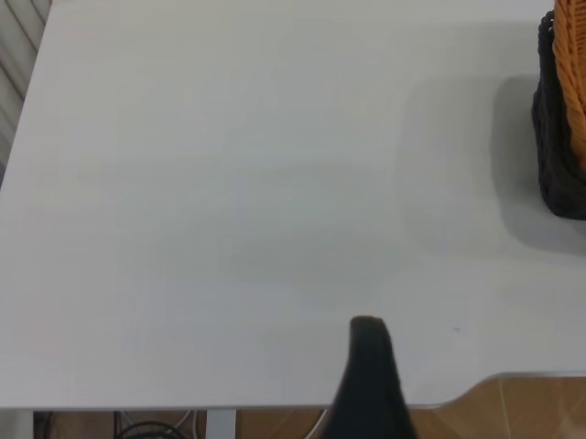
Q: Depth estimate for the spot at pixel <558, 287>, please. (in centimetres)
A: 49.5 cm, roughly.
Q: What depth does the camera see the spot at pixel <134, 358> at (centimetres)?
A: It's about 46.8 cm away.
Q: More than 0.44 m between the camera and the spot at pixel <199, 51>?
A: Yep.
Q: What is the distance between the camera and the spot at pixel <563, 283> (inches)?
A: The spot at pixel <563, 283> sits about 19.5 in away.
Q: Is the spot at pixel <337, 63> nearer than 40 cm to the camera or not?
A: Nope.
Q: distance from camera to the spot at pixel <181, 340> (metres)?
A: Roughly 0.475 m from the viewpoint.
